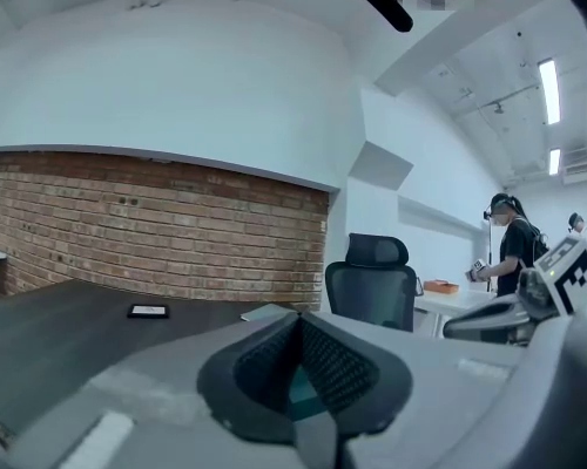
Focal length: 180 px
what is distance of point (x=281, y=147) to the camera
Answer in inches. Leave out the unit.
32.5
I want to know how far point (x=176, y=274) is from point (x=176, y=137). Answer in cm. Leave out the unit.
64.8
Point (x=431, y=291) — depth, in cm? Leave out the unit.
126.1
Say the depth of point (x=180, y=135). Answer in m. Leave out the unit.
0.658
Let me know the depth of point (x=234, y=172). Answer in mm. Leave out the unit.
870
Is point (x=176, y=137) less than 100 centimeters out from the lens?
Yep.
